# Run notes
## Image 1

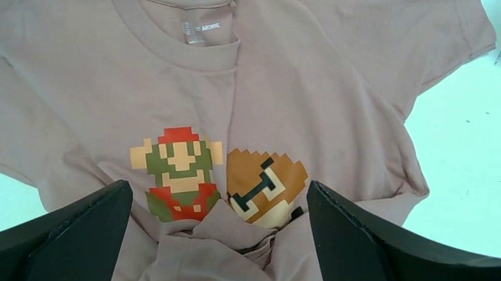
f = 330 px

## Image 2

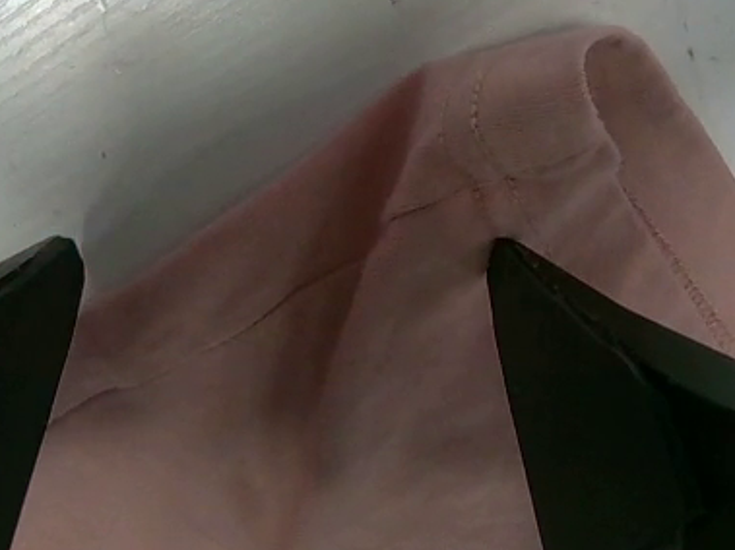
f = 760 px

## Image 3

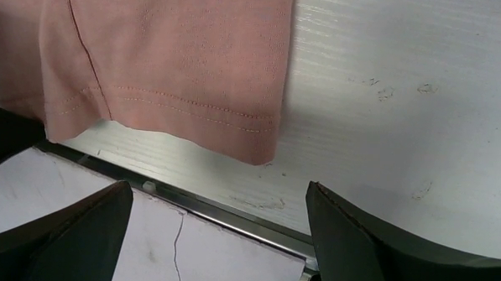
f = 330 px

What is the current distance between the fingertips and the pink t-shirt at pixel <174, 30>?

3.1 inches

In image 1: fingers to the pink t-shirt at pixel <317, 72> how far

8.4 inches

